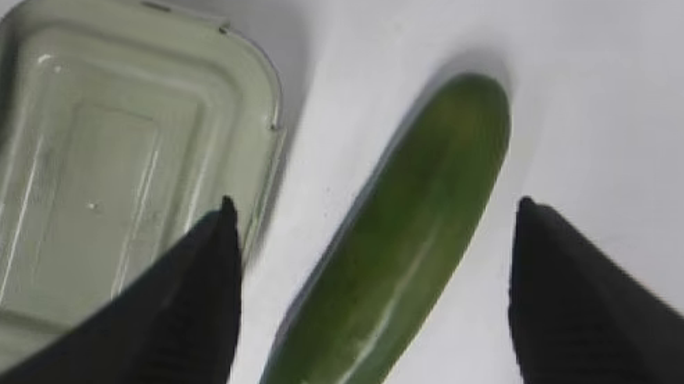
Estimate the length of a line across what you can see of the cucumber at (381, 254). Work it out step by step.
Real size ≈ 5.0 cm
Endpoints: (339, 229), (441, 290)
Size in pixels = √((441 − 339)² + (290 − 229)²) = 119 px
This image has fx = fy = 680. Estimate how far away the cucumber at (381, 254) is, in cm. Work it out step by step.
Distance = focal length × real size / size in pixels = 680 × 5.0 / 119 = 28.6 cm
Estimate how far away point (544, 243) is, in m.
0.10
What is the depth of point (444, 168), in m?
0.26
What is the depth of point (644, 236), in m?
0.30
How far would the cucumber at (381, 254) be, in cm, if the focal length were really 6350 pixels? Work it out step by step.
Distance = focal length × real size / size in pixels = 6350 × 5.0 / 119 = 266.8 cm
